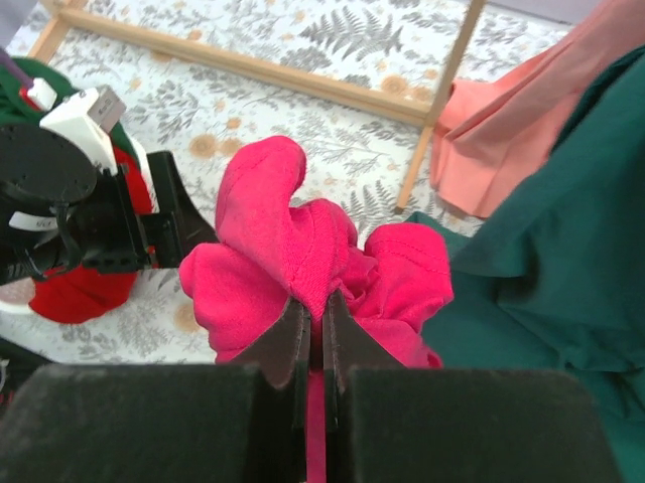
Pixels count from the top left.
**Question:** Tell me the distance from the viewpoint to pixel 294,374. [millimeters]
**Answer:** Estimated at 70 millimeters.

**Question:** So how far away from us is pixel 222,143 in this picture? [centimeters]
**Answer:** 56.2 centimeters or so.

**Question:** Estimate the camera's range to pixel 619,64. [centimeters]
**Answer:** The depth is 18.4 centimeters.

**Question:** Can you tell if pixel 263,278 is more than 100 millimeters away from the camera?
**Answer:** yes

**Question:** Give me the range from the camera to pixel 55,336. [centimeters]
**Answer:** The camera is 50.1 centimeters from pixel 55,336.

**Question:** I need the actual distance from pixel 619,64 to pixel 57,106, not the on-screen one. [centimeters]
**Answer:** The distance is about 38.3 centimeters.

